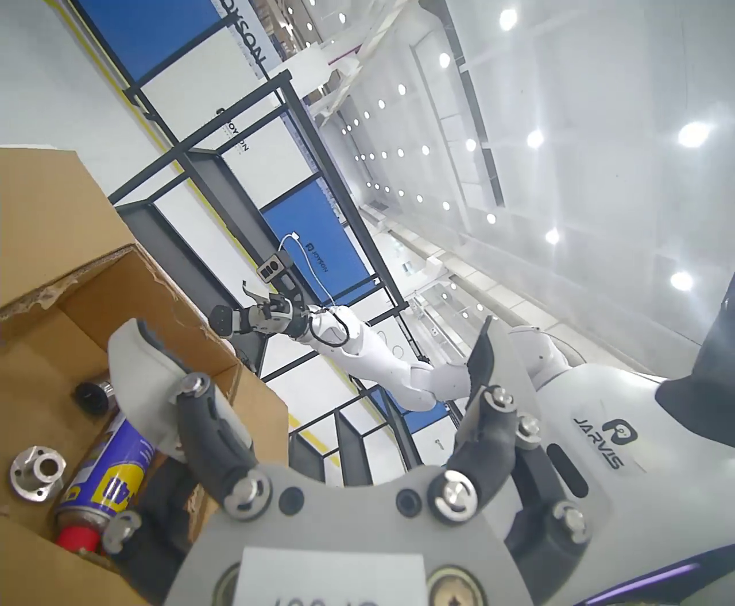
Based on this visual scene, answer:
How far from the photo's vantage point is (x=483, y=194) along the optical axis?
16.357 ft

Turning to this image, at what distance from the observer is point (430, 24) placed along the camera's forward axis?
376.0cm

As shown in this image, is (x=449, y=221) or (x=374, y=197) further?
(x=374, y=197)

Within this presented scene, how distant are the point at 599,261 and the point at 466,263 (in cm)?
246.2

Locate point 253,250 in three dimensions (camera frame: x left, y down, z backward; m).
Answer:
(0.309, -0.182, -0.864)

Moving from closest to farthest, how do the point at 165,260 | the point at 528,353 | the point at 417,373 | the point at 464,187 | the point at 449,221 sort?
1. the point at 528,353
2. the point at 417,373
3. the point at 165,260
4. the point at 464,187
5. the point at 449,221

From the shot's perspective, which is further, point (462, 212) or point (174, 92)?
point (462, 212)

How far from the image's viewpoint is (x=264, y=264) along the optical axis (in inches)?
20.07

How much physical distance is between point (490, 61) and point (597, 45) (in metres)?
1.32

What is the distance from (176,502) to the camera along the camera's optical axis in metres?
0.08

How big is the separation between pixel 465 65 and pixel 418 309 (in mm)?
4304

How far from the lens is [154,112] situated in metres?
2.27

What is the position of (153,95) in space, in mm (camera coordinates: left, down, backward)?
(1702, -1832, -2206)

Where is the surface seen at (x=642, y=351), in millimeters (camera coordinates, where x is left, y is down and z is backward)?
(-4813, 714, -4212)

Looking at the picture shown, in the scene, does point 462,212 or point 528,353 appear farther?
point 462,212

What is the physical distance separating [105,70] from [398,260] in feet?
19.07

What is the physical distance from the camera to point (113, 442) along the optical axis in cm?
29.7

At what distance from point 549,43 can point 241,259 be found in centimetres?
440.2

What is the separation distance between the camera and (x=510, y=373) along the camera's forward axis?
97mm

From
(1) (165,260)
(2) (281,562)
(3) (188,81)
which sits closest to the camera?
(2) (281,562)

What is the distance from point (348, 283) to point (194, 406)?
10.982 feet

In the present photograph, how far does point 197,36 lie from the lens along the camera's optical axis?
207.3cm

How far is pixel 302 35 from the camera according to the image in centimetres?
423.9
